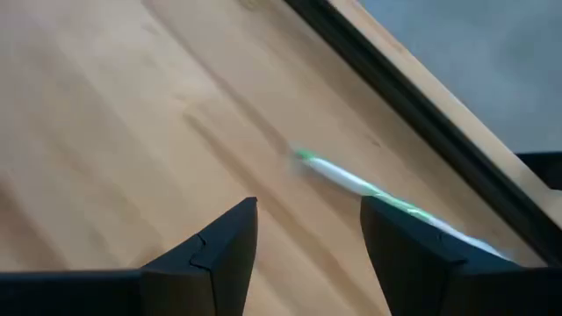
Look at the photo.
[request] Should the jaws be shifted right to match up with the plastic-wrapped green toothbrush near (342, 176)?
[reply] yep
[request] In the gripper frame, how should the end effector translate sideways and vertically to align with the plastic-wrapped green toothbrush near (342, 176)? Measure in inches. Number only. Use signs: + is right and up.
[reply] (1.5, -1.8)
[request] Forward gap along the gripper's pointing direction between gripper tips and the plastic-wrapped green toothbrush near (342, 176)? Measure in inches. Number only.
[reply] 5.0
